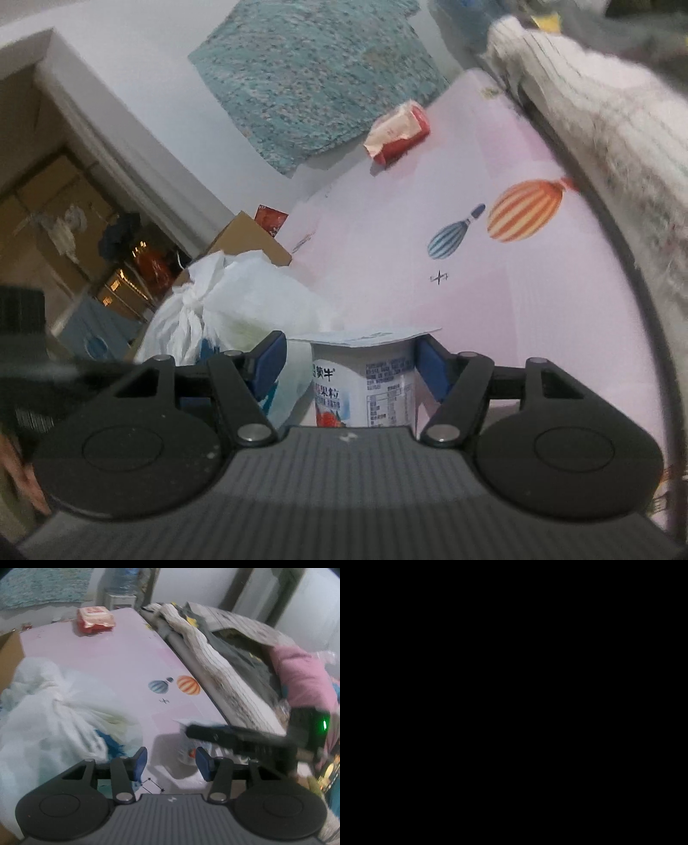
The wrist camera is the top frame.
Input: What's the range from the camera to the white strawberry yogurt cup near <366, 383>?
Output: 0.127 m
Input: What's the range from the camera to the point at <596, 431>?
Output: 0.050 m
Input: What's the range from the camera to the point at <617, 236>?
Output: 0.144 m
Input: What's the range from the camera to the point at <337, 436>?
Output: 0.061 m
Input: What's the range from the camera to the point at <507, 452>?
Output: 0.051 m
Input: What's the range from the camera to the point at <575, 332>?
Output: 0.135 m
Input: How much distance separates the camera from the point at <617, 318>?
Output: 0.118 m
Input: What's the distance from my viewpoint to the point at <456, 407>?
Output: 0.068 m
